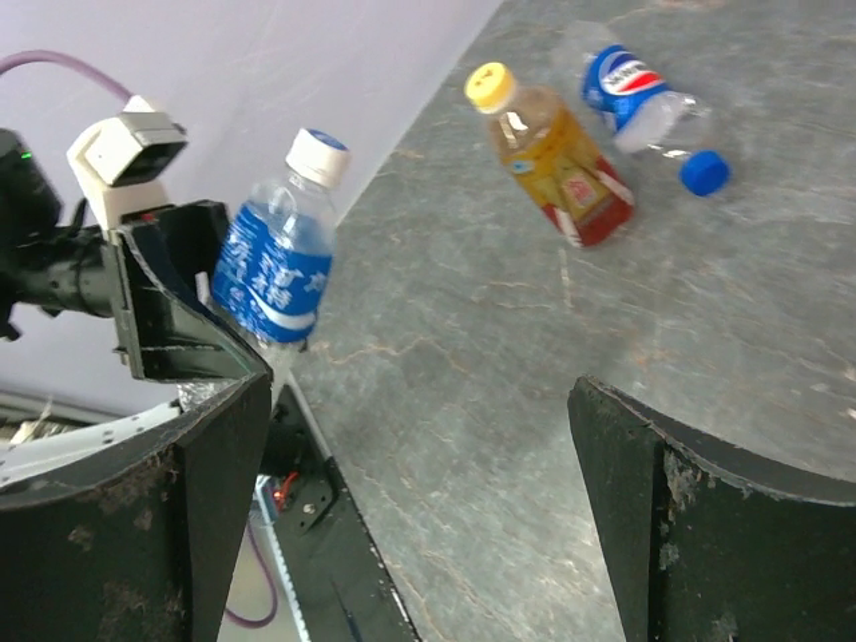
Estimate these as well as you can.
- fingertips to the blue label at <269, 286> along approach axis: 0.131 meters
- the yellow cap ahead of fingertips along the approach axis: 0.262 meters
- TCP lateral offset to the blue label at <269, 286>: left: 0.088 meters
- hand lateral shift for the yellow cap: right: 0.049 meters
